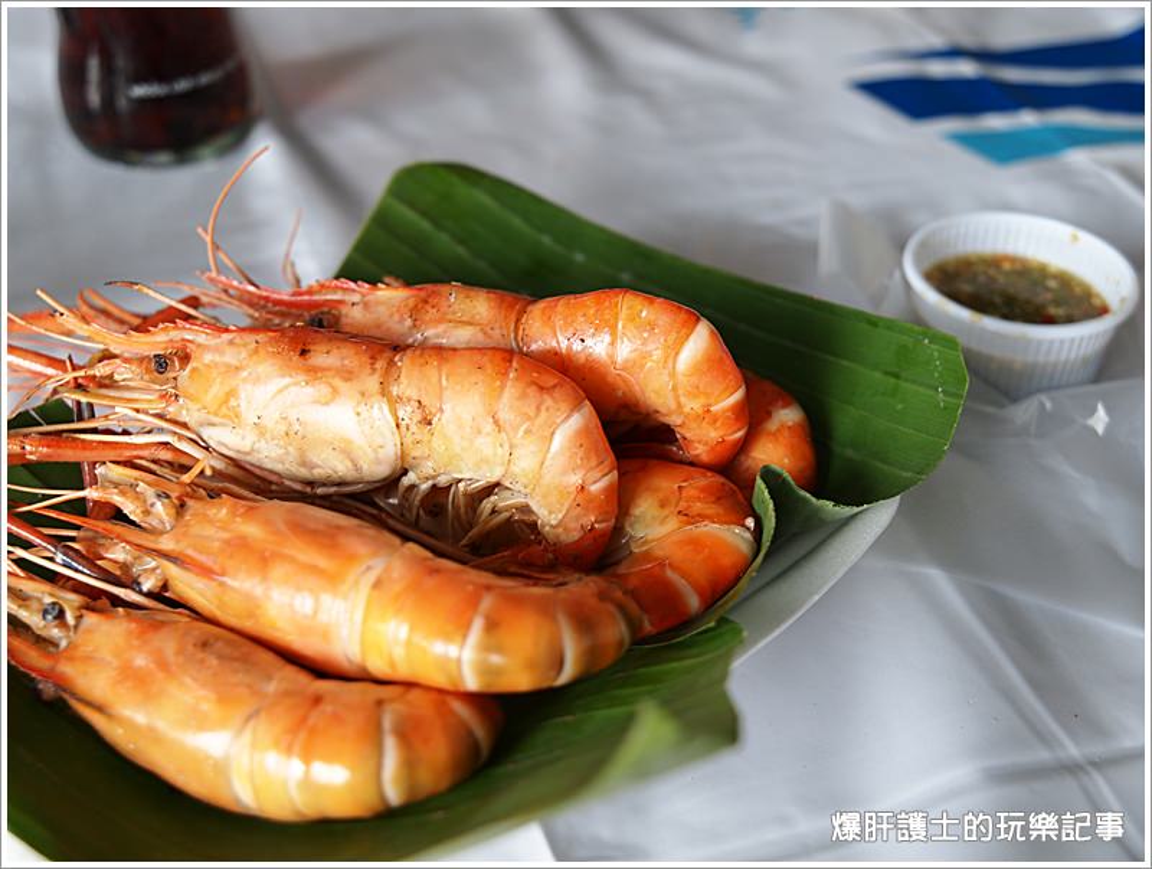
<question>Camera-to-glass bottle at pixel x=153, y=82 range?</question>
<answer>About 60.6 centimetres.</answer>
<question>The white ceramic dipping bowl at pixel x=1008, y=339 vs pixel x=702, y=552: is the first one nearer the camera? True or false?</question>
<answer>False.</answer>
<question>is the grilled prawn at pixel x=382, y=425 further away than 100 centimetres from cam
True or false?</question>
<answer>False.</answer>
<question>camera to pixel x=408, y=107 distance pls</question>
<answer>About 70.6 centimetres.</answer>
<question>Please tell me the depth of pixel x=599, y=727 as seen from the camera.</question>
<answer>About 39.5 centimetres.</answer>
